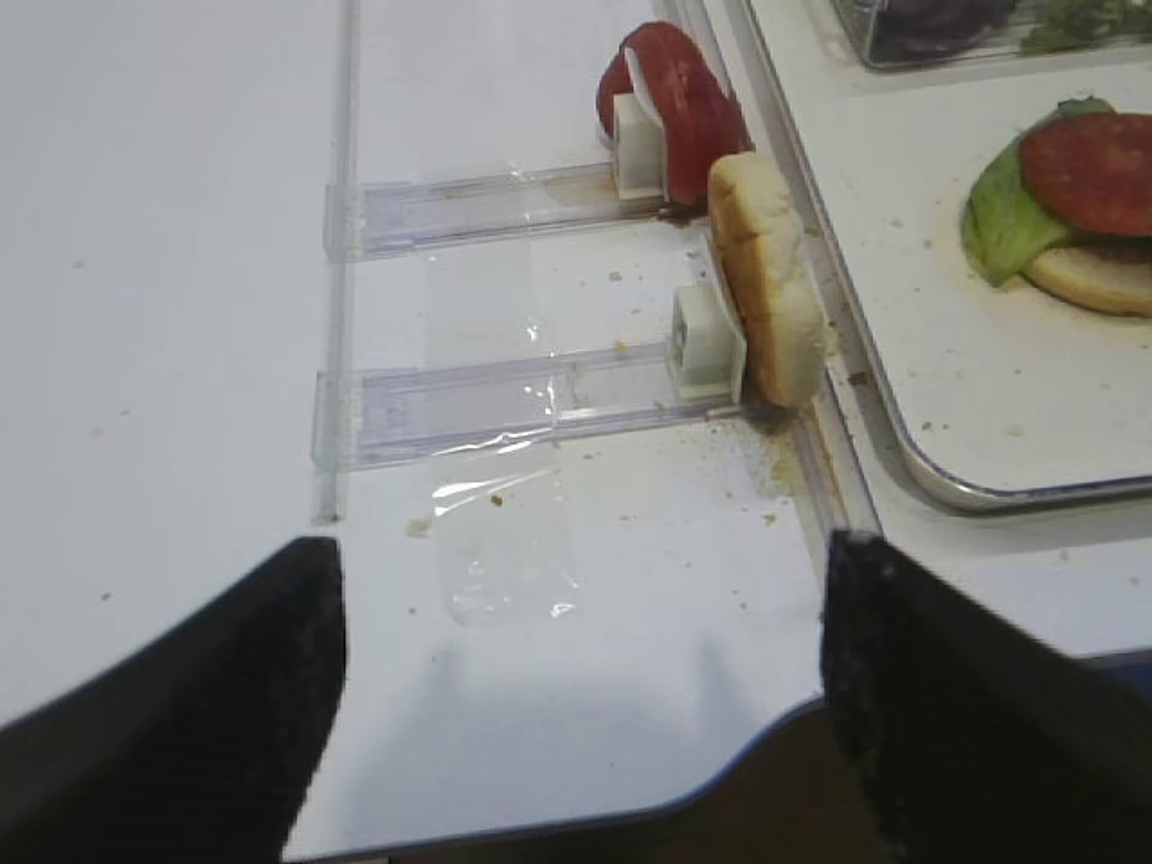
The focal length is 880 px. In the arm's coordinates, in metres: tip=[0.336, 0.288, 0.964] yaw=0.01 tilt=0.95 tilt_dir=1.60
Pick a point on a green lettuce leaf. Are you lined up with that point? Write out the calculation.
Green lettuce leaf: pixel (1005, 229)
Going straight down, the gripper lands at: (591, 791)
Gap right in the image ≈ 0.162 m
Gap up in the image ≈ 0.194 m
Image right, in the arm's axes = (cos(yaw), sin(yaw)) = (cos(0.01), sin(0.01)) = (1.000, 0.010)
Image up, in the arm's axes = (-sin(yaw), cos(yaw)) = (-0.010, 1.000)
Move = gap right × image right + gap up × image up = 0.162 × (1.000, 0.010) + 0.194 × (-0.010, 1.000) = (0.160, 0.196) m
Goal = tip + move = (0.336, 0.288) + (0.160, 0.196) = (0.496, 0.484) m
Length of the move = √(0.160² + 0.196²) = 0.253 m
Lined up (within 0.02 m)? 0.253 ≥ 0.02, so no
